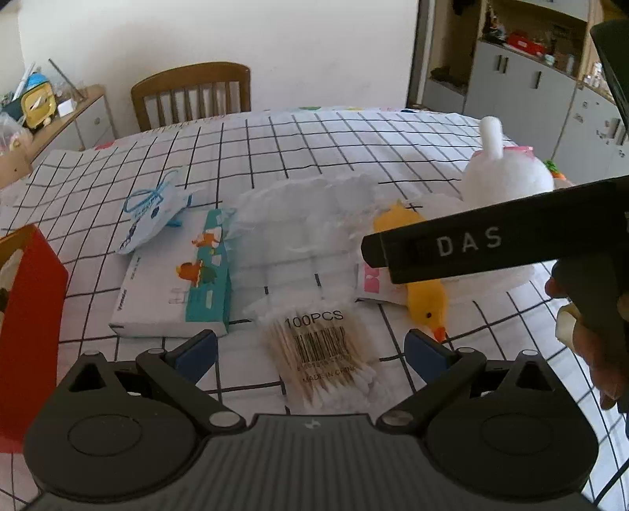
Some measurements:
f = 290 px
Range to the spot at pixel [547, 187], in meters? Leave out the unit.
0.193
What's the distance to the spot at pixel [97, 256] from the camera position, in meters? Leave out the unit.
0.228
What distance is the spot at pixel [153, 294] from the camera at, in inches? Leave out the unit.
6.9
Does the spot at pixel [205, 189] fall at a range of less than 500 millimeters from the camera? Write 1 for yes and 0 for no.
1
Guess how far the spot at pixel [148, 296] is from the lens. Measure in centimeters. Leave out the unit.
17.4
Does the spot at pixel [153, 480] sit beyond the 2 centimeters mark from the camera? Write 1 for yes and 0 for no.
1
